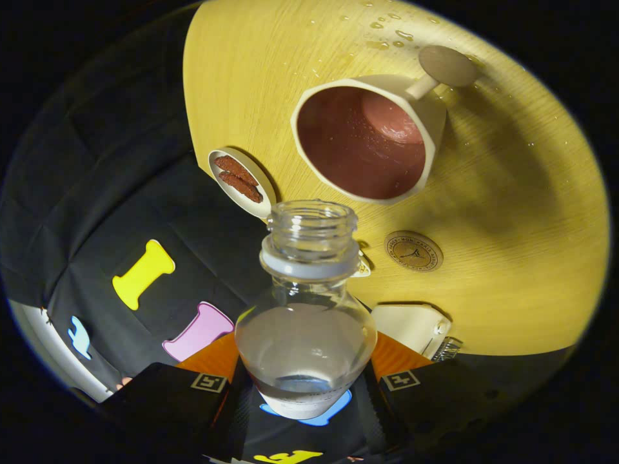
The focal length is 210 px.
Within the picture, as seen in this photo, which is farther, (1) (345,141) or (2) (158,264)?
(2) (158,264)

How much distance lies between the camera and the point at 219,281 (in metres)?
0.64

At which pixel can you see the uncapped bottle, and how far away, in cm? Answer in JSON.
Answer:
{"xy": [307, 322], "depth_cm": 8.0}

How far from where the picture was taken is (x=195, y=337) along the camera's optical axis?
21.60 inches

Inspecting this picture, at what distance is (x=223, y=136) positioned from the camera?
358mm

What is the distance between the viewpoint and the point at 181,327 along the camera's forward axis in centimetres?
55.1

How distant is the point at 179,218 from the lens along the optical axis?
2.288ft

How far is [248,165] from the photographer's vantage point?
0.35 metres

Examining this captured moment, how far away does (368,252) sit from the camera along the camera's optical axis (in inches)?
15.85

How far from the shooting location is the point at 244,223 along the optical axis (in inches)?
28.85

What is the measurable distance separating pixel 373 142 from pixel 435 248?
193 mm

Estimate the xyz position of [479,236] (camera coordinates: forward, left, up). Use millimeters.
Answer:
(192, -203, -4)

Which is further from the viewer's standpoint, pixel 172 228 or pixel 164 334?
pixel 172 228

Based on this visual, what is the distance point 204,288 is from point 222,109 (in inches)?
23.87

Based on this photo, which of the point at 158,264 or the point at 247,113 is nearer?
the point at 247,113

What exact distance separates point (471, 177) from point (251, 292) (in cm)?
66.9

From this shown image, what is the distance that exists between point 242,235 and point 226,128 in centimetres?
46.2

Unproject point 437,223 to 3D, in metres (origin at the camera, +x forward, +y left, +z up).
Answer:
(0.228, -0.158, 0.014)
